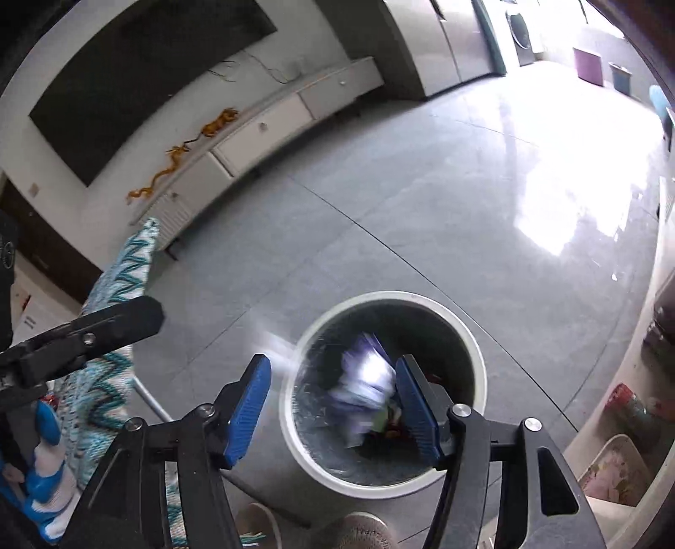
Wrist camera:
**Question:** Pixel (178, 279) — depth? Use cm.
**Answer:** About 124.4 cm

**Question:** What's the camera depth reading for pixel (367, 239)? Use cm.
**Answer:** About 77.9 cm

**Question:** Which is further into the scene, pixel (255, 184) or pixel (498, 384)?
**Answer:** Pixel (255, 184)

